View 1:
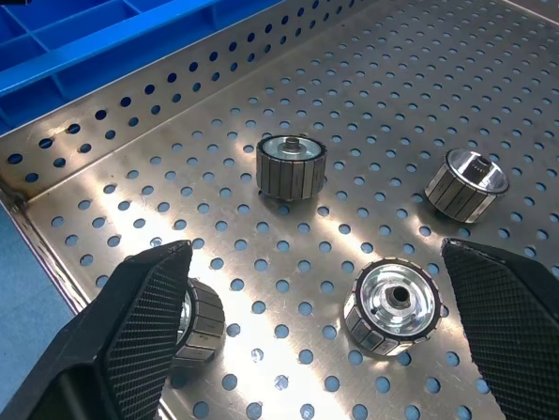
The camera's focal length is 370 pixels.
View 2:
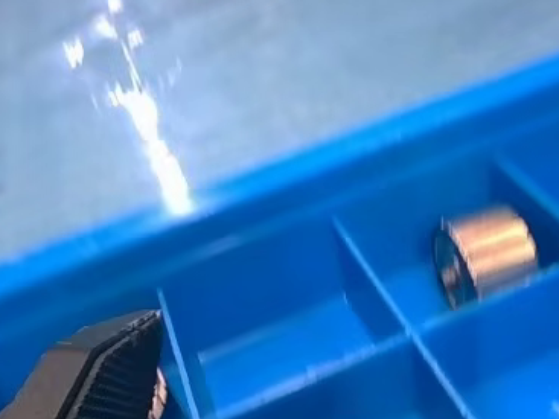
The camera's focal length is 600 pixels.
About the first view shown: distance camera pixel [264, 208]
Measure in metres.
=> approximately 0.216 m
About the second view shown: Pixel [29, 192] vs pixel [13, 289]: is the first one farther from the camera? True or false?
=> true
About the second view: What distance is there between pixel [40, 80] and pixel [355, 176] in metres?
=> approximately 0.309 m
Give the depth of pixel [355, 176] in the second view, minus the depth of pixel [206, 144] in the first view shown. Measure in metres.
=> -0.062 m
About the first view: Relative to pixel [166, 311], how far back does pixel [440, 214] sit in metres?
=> approximately 0.140 m
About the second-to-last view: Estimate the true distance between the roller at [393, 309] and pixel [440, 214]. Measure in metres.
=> approximately 0.087 m
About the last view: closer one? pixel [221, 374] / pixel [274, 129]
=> pixel [221, 374]
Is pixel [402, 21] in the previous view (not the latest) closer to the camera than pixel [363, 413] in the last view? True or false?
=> false
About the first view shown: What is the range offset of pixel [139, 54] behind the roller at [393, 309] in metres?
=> approximately 0.044 m
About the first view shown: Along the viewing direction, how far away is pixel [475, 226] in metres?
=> approximately 0.218 m
